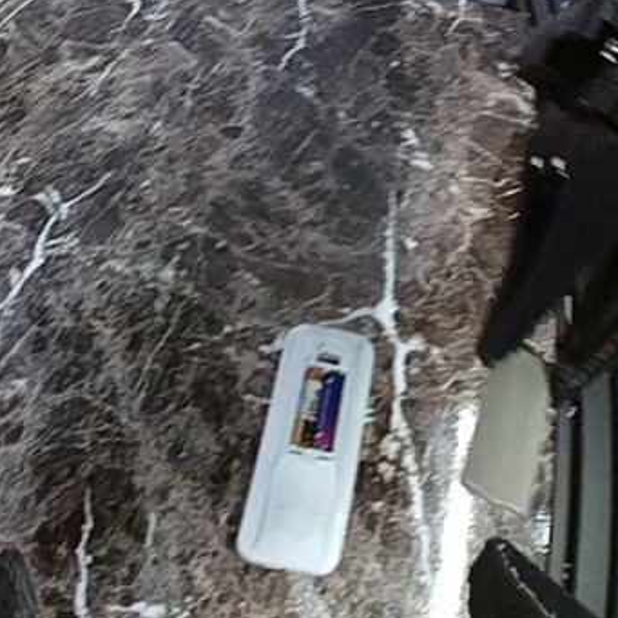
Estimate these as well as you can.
> In the camera's view, shifting the gripper which way, right or left, would widen the sideways gap to the purple battery at (x=334, y=383)?
[1] right
[2] left
2
> Taking the gripper as zero, is the purple battery at (x=334, y=383)'s sideways error toward the camera's left or right?
[1] left
[2] right
2
